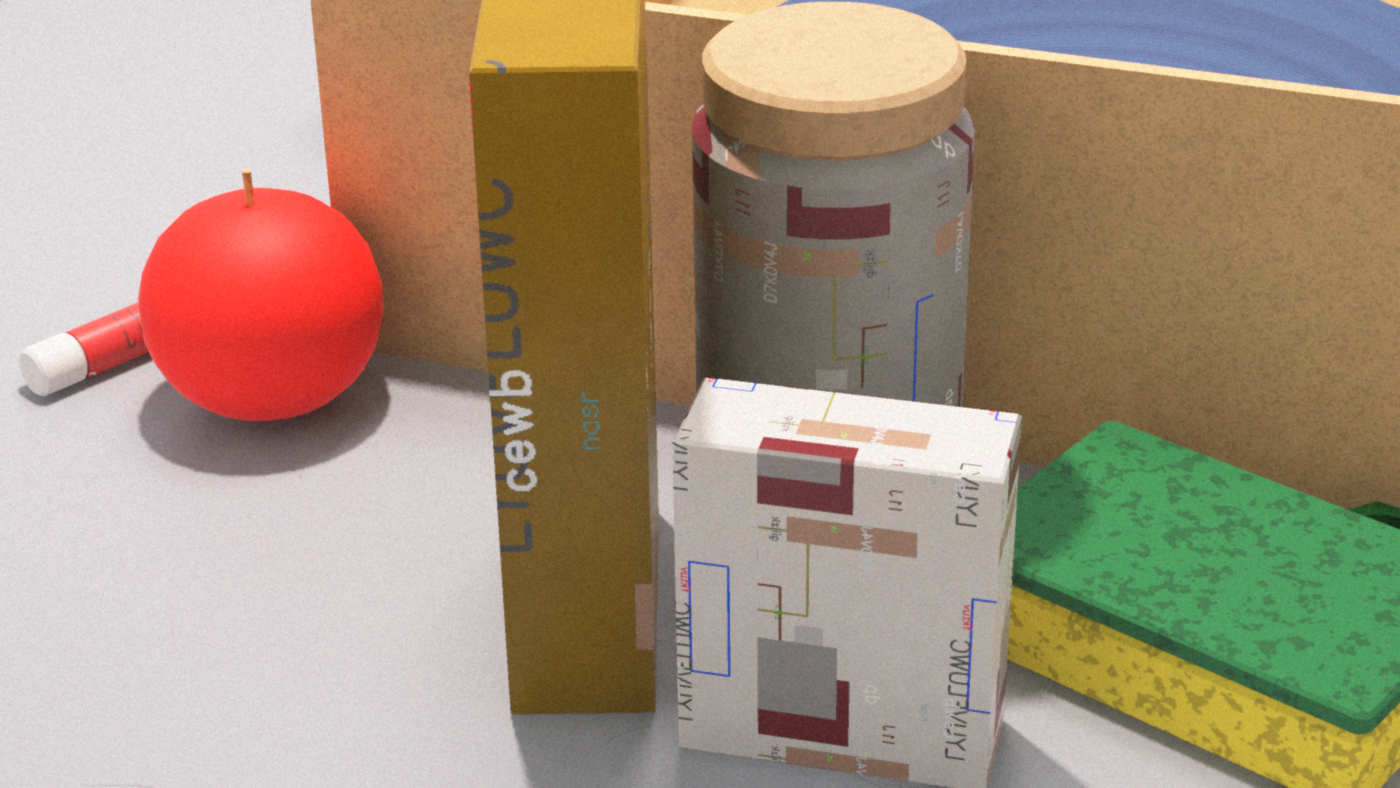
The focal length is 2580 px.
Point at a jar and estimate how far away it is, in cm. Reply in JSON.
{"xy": [833, 203], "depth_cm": 59.9}
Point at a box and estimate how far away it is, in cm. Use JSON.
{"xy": [844, 580], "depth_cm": 56.8}
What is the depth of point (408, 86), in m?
0.715
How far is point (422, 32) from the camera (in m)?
0.705
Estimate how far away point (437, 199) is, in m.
0.731
